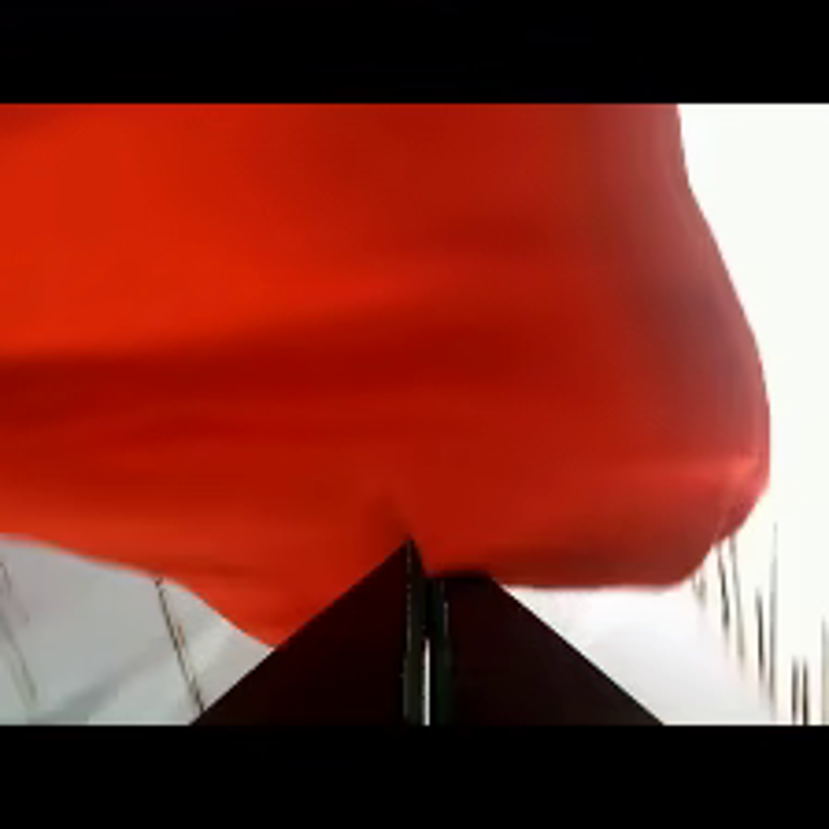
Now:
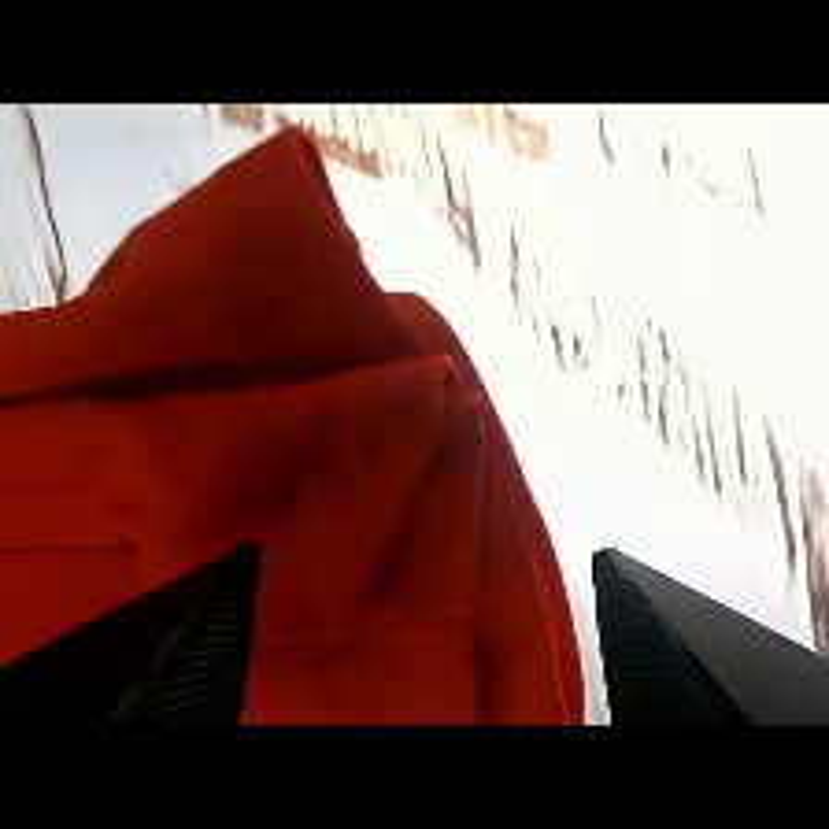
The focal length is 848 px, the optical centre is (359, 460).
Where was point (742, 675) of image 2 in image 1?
on the gripper
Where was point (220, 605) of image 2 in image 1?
on the gripper
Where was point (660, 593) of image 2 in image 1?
on the gripper
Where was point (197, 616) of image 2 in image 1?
on the gripper
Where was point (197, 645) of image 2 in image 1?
on the gripper
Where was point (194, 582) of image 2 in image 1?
on the gripper
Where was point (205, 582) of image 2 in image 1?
on the gripper
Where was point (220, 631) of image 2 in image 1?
on the gripper
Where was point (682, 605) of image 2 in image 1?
on the gripper
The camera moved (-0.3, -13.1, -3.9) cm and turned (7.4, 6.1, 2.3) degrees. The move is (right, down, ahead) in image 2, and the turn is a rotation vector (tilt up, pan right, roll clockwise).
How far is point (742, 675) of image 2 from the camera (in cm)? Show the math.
In image 1: it moves with the camera, so can't triangulate
Estimated depth ≈ 12.0 cm
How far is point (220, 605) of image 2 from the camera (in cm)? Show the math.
In image 1: it moves with the camera, so can't triangulate
Estimated depth ≈ 15.7 cm
